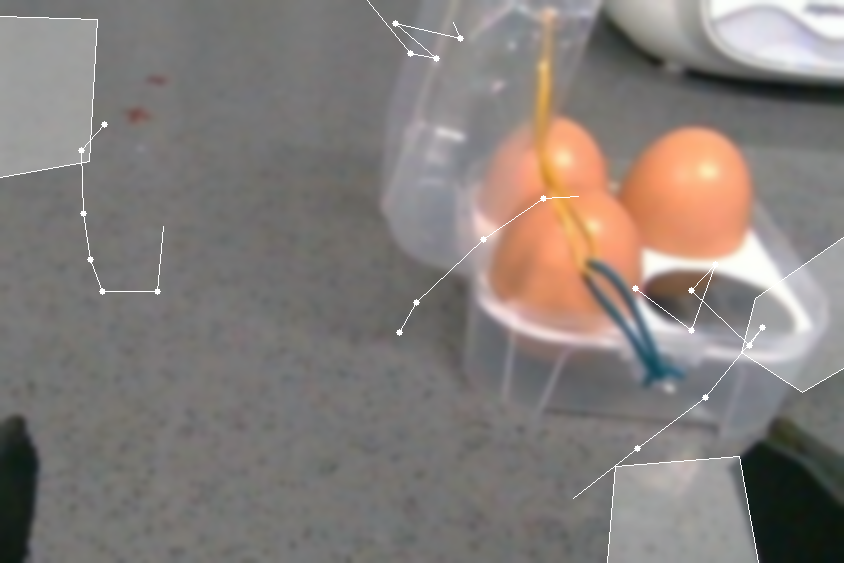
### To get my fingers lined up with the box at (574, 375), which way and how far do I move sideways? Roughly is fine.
right: 7 centimetres

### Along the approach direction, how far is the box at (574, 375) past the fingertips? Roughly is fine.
12 centimetres

